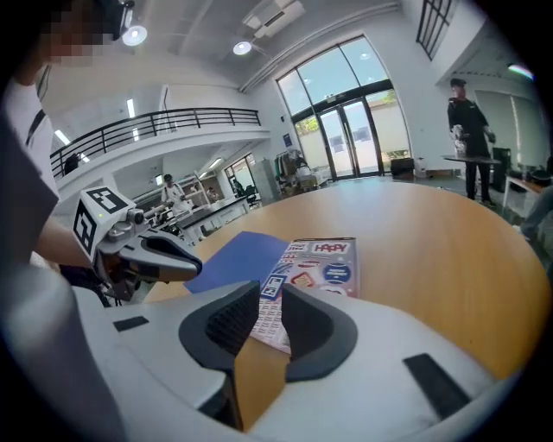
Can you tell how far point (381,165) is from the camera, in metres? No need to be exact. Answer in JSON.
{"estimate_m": 2.9}

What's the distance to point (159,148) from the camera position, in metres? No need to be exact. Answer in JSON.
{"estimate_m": 2.2}

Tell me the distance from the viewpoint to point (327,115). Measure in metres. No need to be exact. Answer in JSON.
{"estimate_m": 3.2}

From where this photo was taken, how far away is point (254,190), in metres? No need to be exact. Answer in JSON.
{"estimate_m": 5.8}

